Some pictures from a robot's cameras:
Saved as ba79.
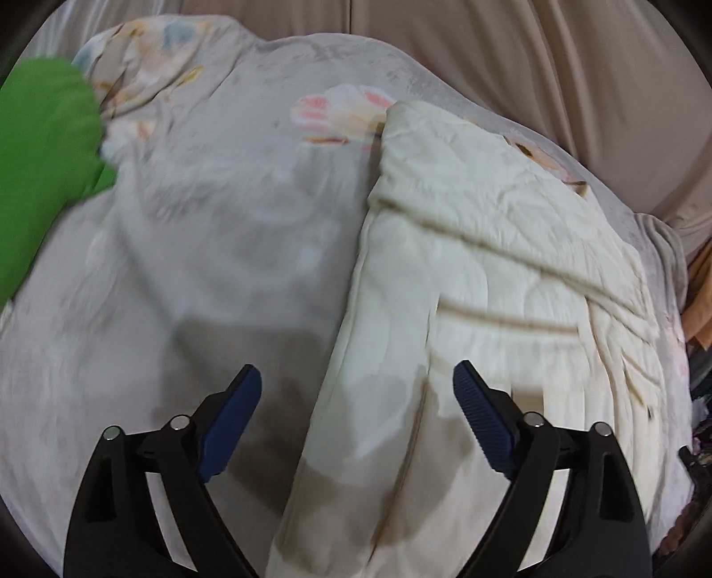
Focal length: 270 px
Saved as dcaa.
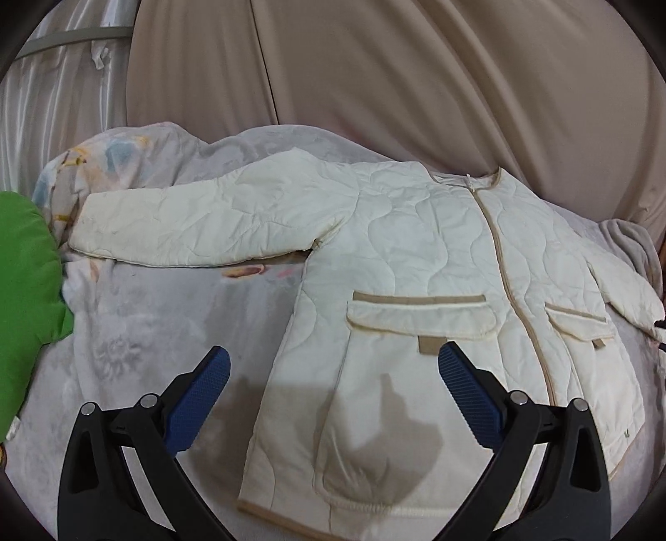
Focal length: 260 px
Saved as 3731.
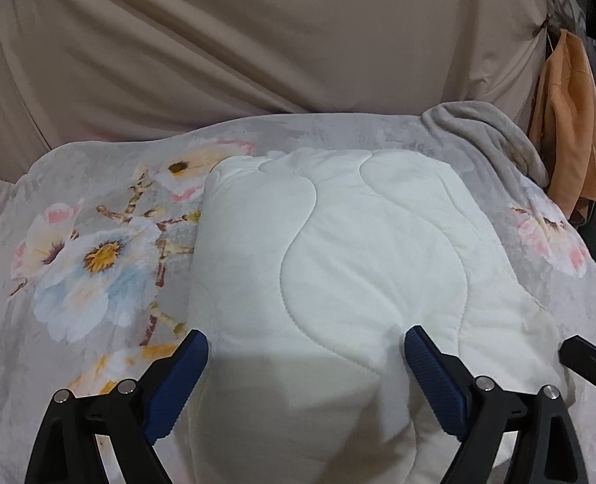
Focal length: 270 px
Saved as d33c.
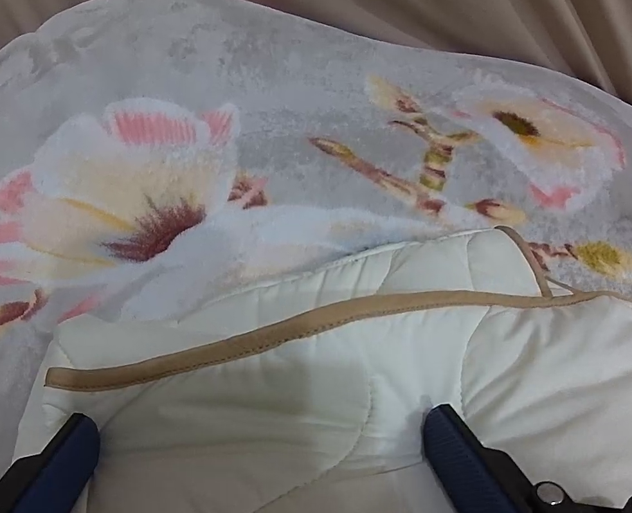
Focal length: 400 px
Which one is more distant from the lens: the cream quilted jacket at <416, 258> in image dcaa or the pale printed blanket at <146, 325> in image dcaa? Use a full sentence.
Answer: Of the cream quilted jacket at <416, 258> in image dcaa and the pale printed blanket at <146, 325> in image dcaa, the more remote from the camera is the cream quilted jacket.
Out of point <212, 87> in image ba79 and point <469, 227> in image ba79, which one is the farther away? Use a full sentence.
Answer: Seen from the camera, of point <212, 87> in image ba79 and point <469, 227> in image ba79 the further one is point <212, 87> in image ba79.
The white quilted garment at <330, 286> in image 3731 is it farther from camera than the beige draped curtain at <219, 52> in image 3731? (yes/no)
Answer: no
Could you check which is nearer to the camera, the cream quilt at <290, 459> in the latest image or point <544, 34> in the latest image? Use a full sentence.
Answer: Between point <544, 34> in the latest image and the cream quilt at <290, 459> in the latest image, the nearer to the camera turns out to be the cream quilt at <290, 459> in the latest image.
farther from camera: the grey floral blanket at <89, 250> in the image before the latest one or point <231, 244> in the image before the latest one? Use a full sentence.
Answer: For the grey floral blanket at <89, 250> in the image before the latest one versus point <231, 244> in the image before the latest one, the deeper object is the grey floral blanket at <89, 250> in the image before the latest one.
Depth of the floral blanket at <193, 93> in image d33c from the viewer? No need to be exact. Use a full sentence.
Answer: The photo places the floral blanket at <193, 93> in image d33c at a depth of 269 millimetres.
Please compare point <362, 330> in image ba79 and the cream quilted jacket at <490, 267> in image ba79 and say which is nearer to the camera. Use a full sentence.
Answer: Of point <362, 330> in image ba79 and the cream quilted jacket at <490, 267> in image ba79, the one in front from the camera's view is point <362, 330> in image ba79.
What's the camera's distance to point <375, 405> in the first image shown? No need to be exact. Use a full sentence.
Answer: The scene depth at point <375, 405> in the first image shown is 122 millimetres.
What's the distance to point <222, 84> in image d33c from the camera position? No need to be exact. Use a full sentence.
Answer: The scene depth at point <222, 84> in image d33c is 282 millimetres.
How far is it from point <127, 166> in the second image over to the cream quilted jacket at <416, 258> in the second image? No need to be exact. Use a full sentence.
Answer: A straight line from point <127, 166> in the second image to the cream quilted jacket at <416, 258> in the second image would be 526 millimetres long.
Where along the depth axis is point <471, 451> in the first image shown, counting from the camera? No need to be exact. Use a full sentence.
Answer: Seen from the camera, point <471, 451> in the first image shown lies at a depth of 115 millimetres.
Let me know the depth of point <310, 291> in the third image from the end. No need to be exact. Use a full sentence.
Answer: As far as I can tell, point <310, 291> in the third image from the end is 247 millimetres from the camera.
